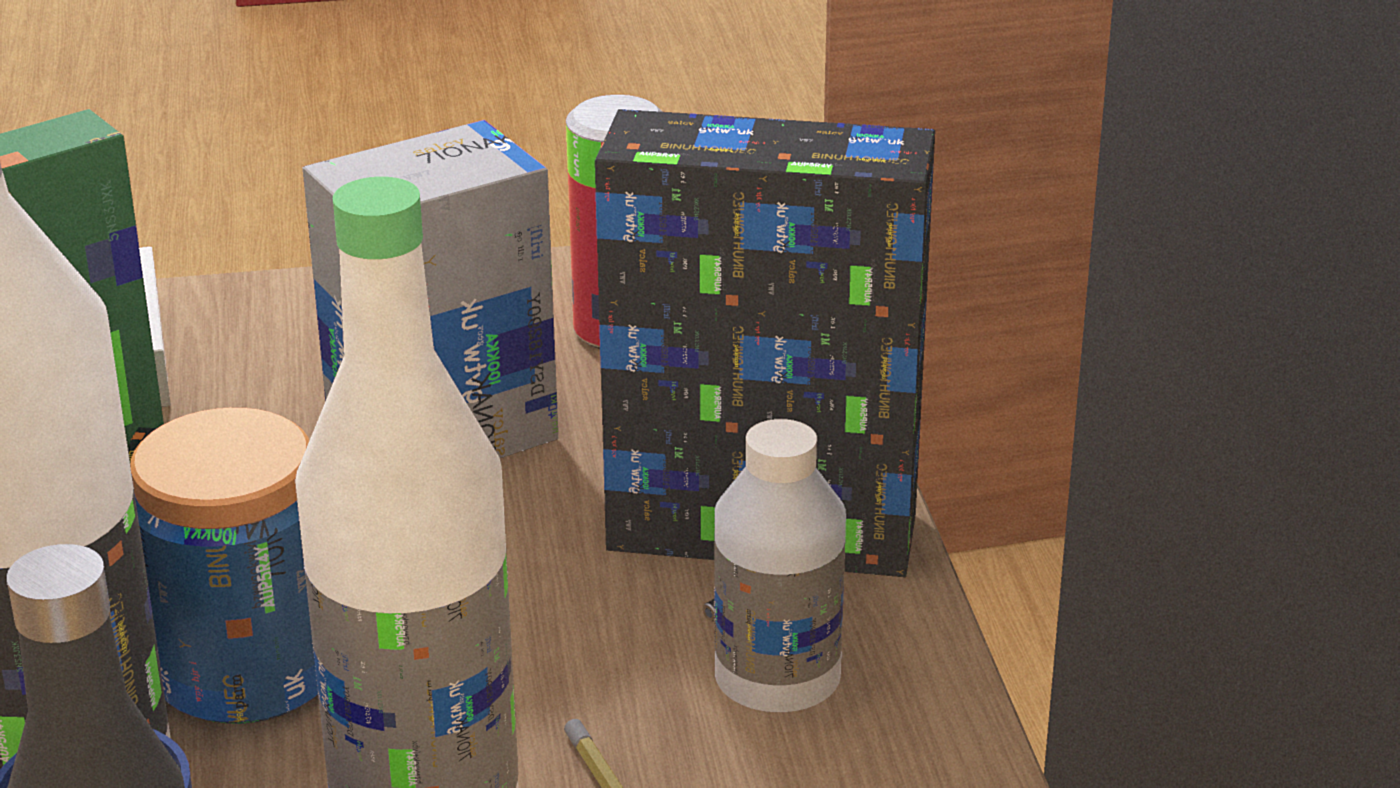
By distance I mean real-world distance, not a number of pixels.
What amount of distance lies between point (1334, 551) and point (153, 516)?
0.56 m

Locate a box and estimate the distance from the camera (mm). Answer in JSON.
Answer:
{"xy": [760, 318], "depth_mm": 1108}

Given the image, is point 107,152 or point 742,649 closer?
point 742,649

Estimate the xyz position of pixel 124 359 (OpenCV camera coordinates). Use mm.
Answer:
(-290, -17, 1236)

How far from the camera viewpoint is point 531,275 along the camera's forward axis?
1217mm

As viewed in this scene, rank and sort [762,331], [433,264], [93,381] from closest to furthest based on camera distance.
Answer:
[93,381] < [762,331] < [433,264]

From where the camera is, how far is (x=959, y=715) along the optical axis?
1.08 metres

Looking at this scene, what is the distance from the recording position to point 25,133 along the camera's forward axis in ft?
3.88

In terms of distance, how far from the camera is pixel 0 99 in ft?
12.51

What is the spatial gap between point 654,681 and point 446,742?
187 mm

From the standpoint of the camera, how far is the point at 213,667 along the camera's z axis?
1055mm

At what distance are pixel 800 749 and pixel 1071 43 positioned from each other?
59.91 inches

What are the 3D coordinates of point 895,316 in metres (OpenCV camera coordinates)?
(0.087, -0.035, 1.096)

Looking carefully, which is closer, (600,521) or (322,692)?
(322,692)

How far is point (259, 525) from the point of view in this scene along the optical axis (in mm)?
1027

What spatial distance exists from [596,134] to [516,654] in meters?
0.30

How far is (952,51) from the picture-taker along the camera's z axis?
243.1cm

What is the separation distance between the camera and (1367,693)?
1160 mm
